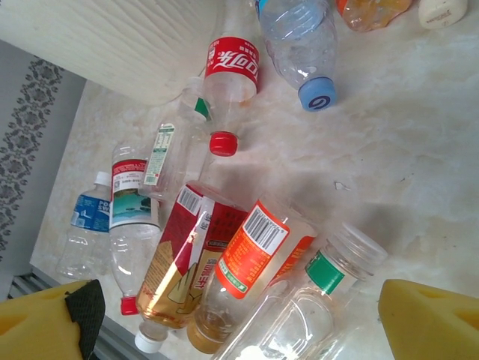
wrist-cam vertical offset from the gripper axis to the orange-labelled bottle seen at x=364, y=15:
Up 9 centimeters.
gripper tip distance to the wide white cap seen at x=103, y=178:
42 centimeters.
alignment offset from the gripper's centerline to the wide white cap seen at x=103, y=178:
Left 21 centimeters and down 12 centimeters.
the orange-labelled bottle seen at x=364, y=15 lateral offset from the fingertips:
Right 11 centimeters.
